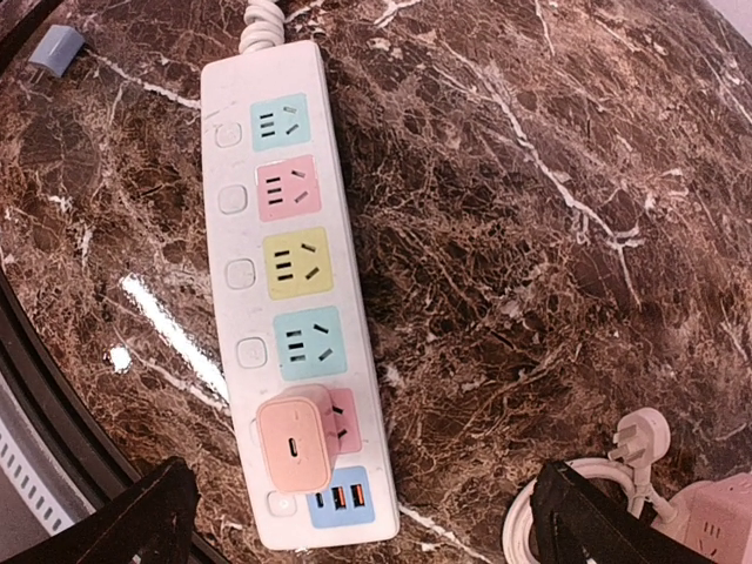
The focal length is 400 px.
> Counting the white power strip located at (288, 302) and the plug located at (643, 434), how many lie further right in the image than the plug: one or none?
none
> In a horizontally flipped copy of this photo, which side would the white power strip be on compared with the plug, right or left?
right
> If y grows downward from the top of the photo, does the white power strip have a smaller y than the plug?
yes
